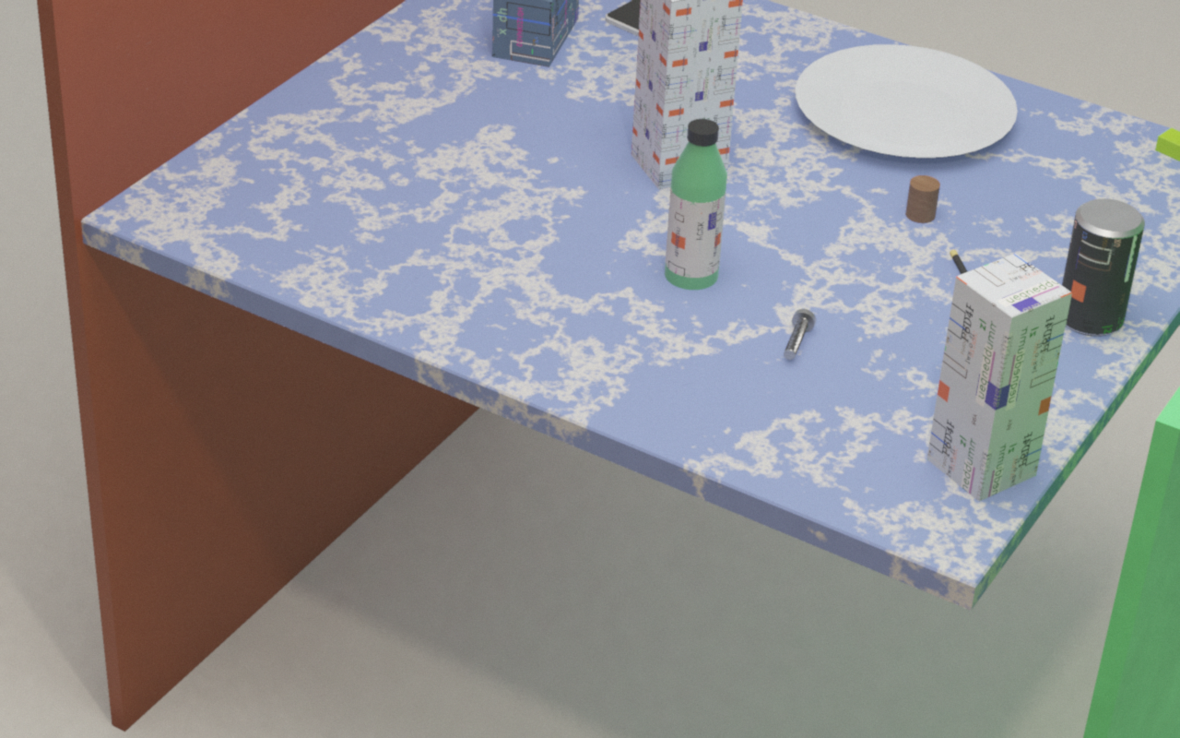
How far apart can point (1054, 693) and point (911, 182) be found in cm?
80.5

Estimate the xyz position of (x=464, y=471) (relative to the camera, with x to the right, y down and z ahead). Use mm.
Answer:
(-170, 139, 3302)

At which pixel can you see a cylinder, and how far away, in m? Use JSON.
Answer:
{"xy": [922, 198], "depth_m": 2.508}

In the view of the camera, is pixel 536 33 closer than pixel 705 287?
No

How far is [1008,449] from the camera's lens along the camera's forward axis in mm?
2147

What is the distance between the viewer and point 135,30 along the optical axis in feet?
7.990

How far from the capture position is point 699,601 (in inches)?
122.52

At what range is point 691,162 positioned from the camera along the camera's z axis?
2336mm

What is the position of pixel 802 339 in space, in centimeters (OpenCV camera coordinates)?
(20.3, -2.9, 233.3)

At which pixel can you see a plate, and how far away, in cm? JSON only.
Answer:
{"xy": [906, 101], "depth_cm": 271.9}

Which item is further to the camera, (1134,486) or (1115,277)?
(1134,486)

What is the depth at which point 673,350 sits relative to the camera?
2.329m

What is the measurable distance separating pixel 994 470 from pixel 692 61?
1.887ft

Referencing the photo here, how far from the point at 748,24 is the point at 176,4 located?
0.713m

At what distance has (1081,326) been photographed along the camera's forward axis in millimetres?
2369

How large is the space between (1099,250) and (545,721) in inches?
38.42

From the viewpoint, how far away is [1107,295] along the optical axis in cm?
234.3

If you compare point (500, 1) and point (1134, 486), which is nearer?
point (500, 1)

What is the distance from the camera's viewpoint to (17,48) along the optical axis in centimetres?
416.9
